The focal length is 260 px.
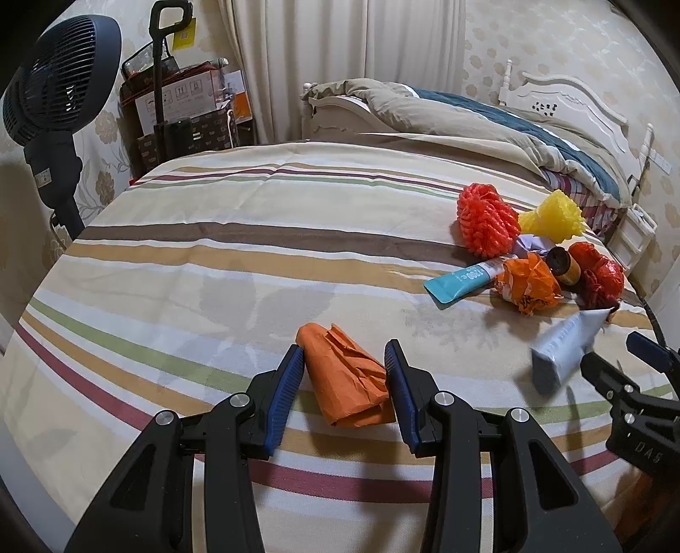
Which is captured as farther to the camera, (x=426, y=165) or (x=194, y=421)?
(x=426, y=165)

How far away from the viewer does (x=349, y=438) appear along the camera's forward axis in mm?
107

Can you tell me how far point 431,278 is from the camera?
180 millimetres

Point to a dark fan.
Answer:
(55, 106)

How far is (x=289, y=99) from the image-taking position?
4.869 feet

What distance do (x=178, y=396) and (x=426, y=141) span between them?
458mm

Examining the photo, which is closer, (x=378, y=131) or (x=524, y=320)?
(x=524, y=320)

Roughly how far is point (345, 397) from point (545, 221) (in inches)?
9.30

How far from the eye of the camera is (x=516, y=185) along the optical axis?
323mm

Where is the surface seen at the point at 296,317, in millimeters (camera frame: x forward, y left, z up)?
(154, 27, -19)

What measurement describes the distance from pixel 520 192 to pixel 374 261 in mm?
300

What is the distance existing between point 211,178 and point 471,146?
0.412 m

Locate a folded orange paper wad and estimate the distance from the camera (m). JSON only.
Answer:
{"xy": [346, 376], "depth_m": 0.101}

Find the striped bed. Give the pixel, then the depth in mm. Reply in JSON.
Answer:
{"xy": [221, 238], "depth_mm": 208}

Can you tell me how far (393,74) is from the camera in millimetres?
1577

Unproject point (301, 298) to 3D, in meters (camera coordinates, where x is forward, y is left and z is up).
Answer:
(0.165, 0.026, -0.008)

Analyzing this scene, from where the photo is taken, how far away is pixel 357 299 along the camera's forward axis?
16.5cm

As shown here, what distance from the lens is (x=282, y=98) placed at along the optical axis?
146.2cm

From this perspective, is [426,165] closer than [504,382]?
No

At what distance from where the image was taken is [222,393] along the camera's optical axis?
11.8cm
